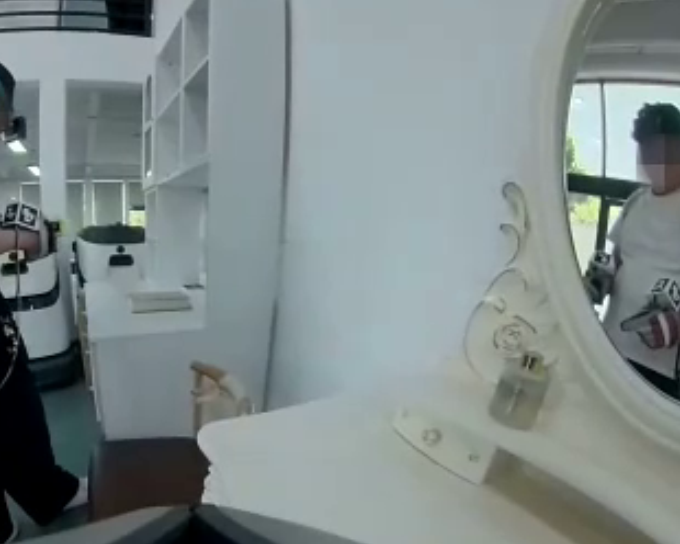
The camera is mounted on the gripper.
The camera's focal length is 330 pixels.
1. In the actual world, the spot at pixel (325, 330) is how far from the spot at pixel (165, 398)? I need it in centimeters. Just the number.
55.4
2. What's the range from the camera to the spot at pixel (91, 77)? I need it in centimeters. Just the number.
249.1
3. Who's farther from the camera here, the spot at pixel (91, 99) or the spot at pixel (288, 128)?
spot at pixel (91, 99)
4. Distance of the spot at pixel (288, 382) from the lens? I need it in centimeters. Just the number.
108.6
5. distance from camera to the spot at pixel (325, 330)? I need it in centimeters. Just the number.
93.7
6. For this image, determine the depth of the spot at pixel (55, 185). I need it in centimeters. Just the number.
234.6
